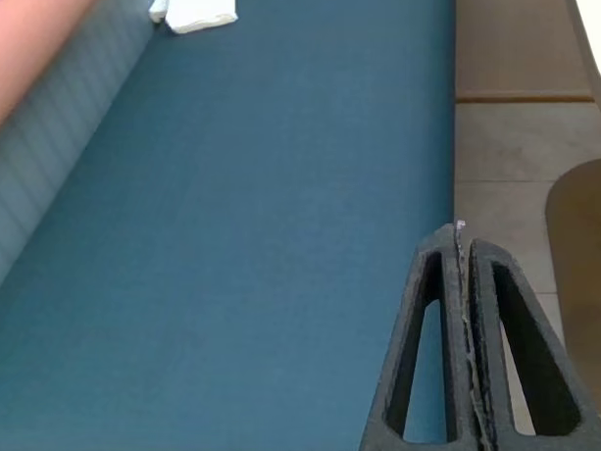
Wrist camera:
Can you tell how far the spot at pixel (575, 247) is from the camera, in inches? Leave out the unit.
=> 52.0
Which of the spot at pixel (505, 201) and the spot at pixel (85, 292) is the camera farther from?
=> spot at pixel (505, 201)
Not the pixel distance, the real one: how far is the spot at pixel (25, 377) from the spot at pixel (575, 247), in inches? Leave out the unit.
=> 42.6
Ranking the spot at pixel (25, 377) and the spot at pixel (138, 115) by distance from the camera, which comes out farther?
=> spot at pixel (138, 115)
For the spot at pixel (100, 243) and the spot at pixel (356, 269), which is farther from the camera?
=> spot at pixel (100, 243)
